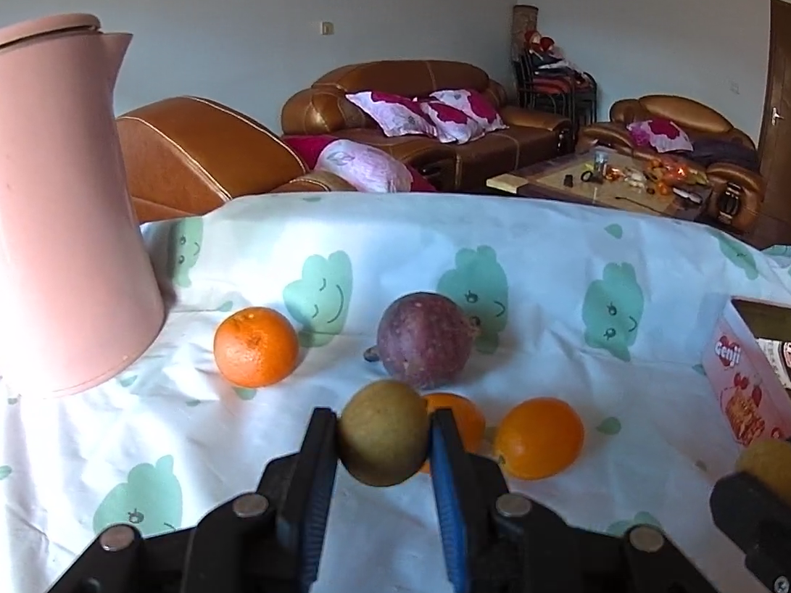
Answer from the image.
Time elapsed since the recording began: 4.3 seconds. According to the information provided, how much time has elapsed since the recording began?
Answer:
4.3 seconds
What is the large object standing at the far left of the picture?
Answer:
It is a pink jug or kettle with a spout.
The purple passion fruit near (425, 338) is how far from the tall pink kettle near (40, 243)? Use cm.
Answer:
21.0 centimetres
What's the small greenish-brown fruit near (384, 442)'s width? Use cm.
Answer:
2.3 centimetres
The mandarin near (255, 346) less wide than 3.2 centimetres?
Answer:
no
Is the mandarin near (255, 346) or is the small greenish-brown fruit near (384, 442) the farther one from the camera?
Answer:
the mandarin
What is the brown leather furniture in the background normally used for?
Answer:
It is normally used for sitting and relaxing.
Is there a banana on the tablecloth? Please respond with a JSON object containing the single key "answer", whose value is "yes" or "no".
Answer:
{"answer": "no"}
